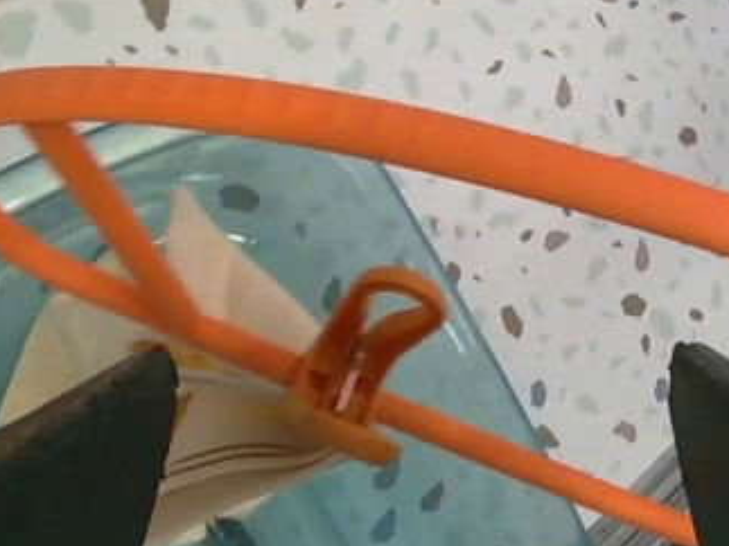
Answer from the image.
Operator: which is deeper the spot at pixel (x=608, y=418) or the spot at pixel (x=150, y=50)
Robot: The spot at pixel (x=608, y=418).
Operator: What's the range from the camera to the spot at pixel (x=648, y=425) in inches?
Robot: Around 21.9 inches.
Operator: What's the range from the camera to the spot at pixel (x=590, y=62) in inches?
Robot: Around 22.4 inches.
